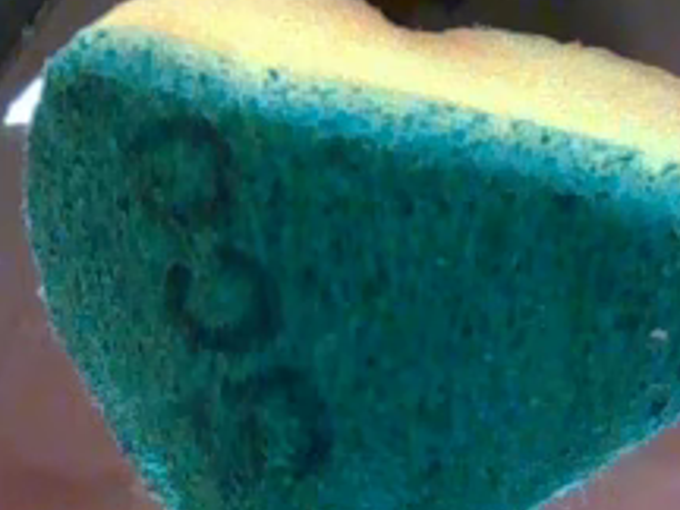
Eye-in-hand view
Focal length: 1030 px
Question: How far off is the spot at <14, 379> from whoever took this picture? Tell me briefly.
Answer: The distance from the camera to the spot at <14, 379> is 17.2 cm.

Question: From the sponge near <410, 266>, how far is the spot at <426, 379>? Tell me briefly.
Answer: distance from the sponge near <410, 266> to the spot at <426, 379> is roughly 0.9 cm

